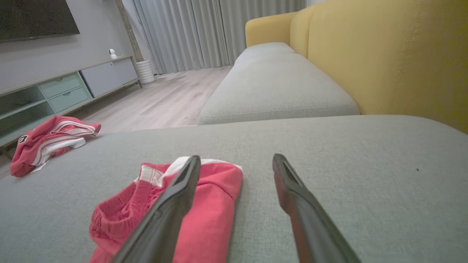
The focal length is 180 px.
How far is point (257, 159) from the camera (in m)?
0.304
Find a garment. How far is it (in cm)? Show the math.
Location: (60, 133)
Edge pixels: (42, 123), (58, 155)
Size in pixels = √((58 − 42)² + (155 − 123)²) = 36 px
True size ≈ 9.6 cm
Depth = focal length × true size ÷ size in pixels = 180 × 9.6 ÷ 36 = 48.0 cm
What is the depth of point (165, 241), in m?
0.062
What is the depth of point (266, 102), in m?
0.613
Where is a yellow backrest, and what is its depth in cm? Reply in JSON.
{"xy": [389, 44], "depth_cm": 46.2}
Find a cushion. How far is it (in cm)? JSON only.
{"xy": [273, 87], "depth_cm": 68.8}
